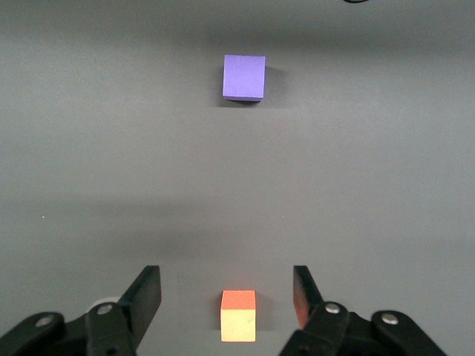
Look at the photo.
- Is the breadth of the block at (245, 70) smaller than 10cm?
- Yes.
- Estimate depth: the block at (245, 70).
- Approximately 43.0cm.
